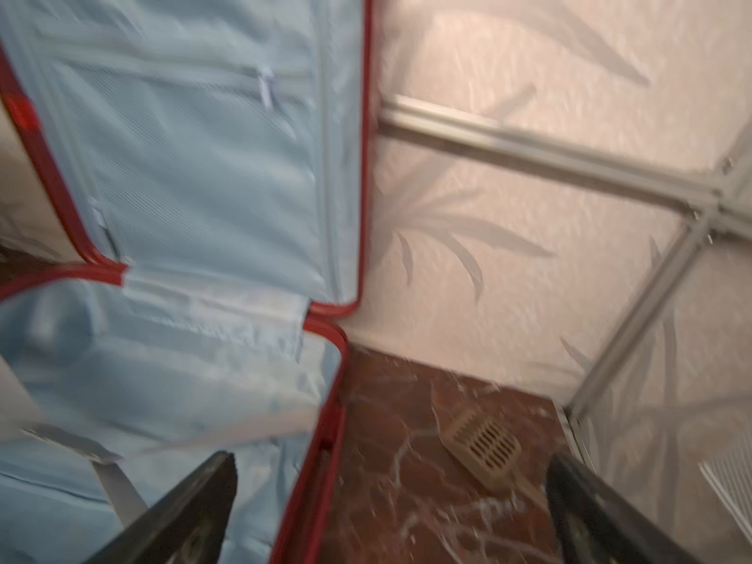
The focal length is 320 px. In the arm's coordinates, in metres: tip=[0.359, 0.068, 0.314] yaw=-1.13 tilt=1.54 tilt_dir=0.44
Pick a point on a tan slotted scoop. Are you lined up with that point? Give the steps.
Tan slotted scoop: pixel (483, 446)
Where the gripper would land if lowered vertically: below the image
Gap right in the image ≈ 0.183 m
Gap up in the image ≈ 0.234 m
Image right, in the arm's axes = (cos(yaw), sin(yaw)) = (cos(-1.13), sin(-1.13)) = (0.427, -0.904)
Image up, in the arm's axes = (-sin(yaw), cos(yaw)) = (0.904, 0.427)
Move = gap right × image right + gap up × image up = 0.183 × (0.427, -0.904) + 0.234 × (0.904, 0.427) = (0.290, -0.066) m
New position = tip + move = (0.359, 0.068) + (0.290, -0.066) = (0.649, 0.002) m
Length of the move = √(0.290² + (-0.066)²) = 0.297 m
Lined up (within 0.02 m)? 0.297 ≥ 0.02, so no
